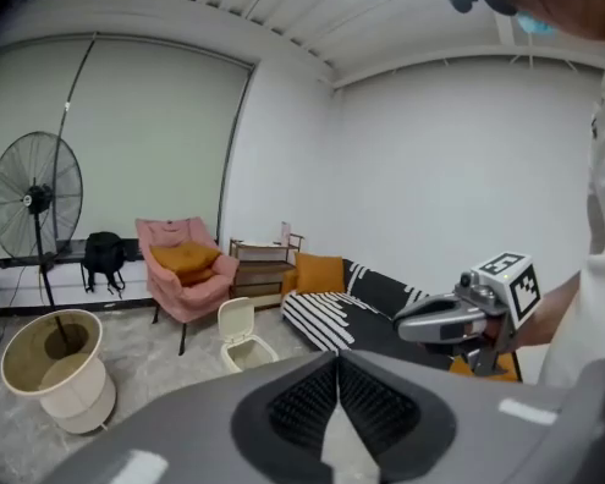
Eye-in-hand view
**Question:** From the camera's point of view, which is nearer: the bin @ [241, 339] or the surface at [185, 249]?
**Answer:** bin @ [241, 339]

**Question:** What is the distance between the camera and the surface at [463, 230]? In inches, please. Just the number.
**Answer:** 39.1

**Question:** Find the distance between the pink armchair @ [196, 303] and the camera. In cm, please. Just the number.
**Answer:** 117.1

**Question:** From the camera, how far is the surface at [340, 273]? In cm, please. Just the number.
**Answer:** 172.8

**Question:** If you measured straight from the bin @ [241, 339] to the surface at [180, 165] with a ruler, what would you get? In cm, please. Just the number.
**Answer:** 168.8

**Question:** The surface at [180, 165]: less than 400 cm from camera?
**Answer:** yes

